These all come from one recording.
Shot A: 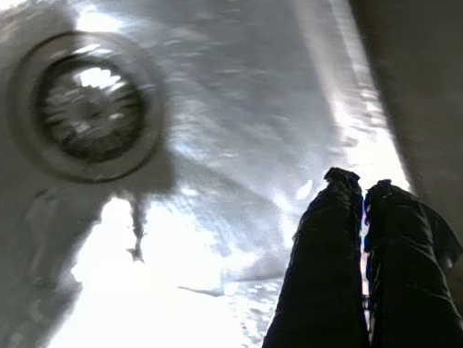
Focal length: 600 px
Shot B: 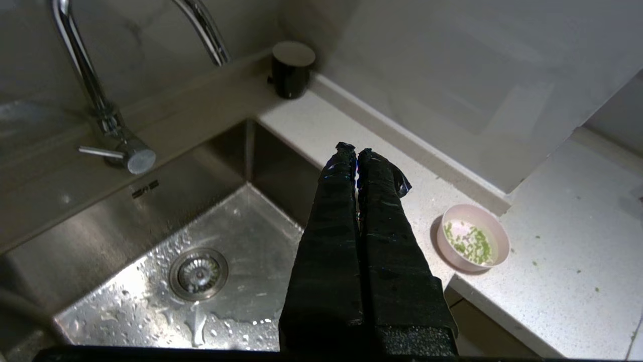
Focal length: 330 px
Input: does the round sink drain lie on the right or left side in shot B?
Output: left
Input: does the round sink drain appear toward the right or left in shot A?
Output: left
